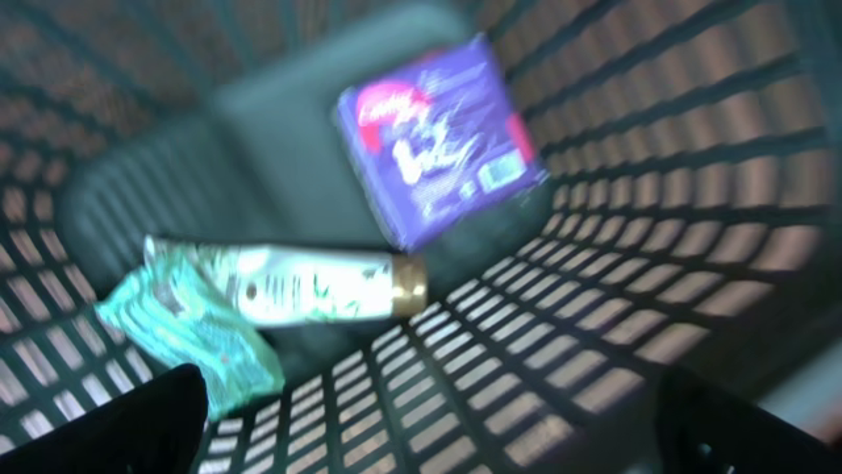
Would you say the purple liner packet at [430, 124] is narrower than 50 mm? no
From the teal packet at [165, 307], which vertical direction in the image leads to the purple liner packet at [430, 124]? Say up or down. up
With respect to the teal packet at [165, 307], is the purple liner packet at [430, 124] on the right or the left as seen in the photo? right
